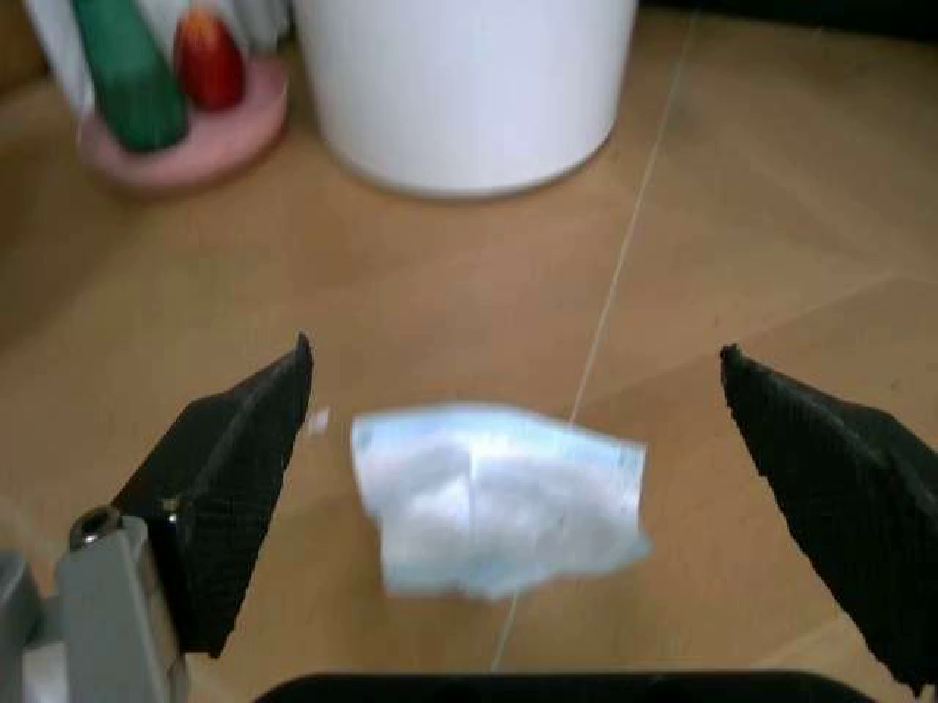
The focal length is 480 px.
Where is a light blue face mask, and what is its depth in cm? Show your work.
Pixel: (490, 498)
Edge pixels: (365, 506), (639, 493)
Span in pixels = sqrt((639 - 365)**2 + (506 - 493)**2) = 274 px
True span ~ 15.4 cm
Depth = focal length * true span / span in pixels = 480 * 15.4 / 274 = 27.0 cm
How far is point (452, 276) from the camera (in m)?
0.396
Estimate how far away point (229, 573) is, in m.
0.081
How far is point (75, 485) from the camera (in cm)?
30.6
